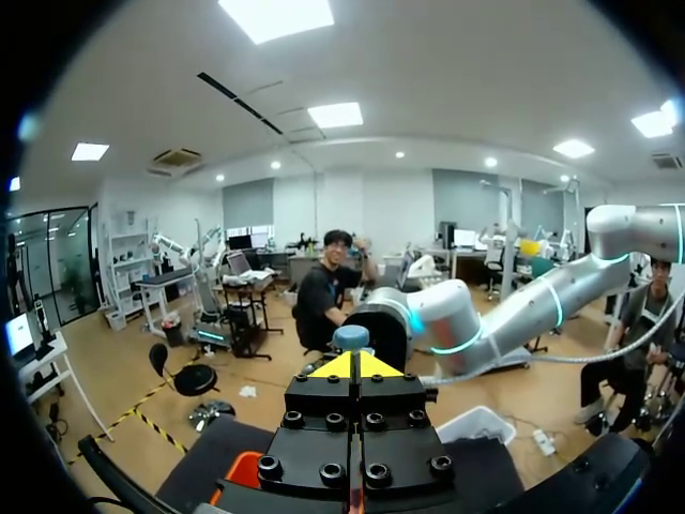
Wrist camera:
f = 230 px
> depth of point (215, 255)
roughly 102 in
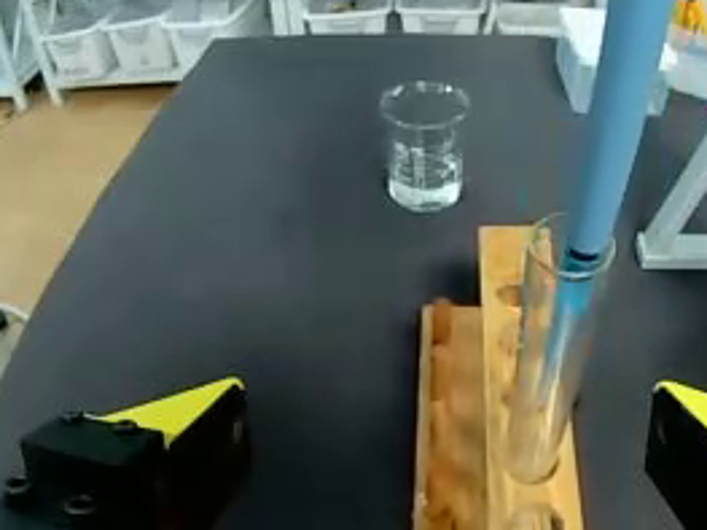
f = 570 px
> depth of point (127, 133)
roughly 79 in
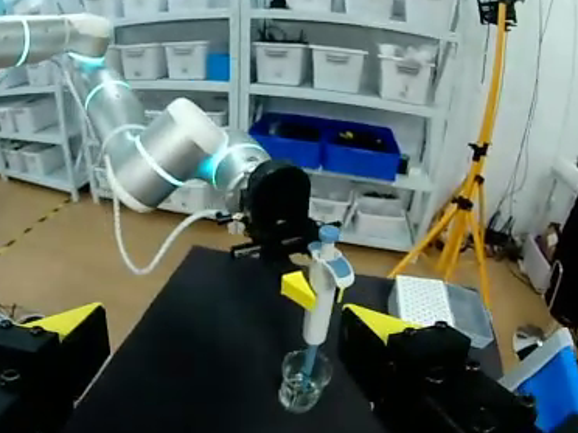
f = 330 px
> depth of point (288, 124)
roughly 82 in
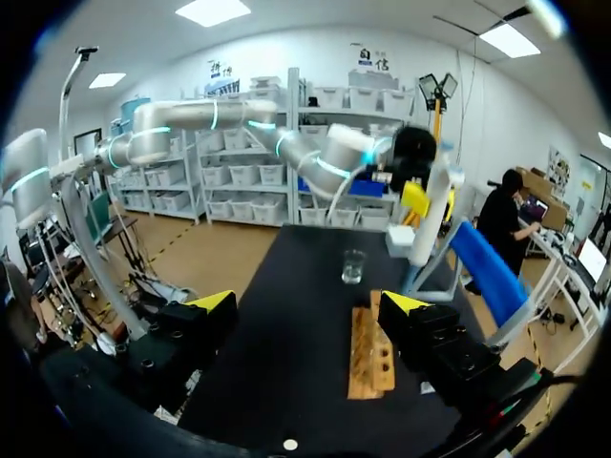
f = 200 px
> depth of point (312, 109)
roughly 66 in
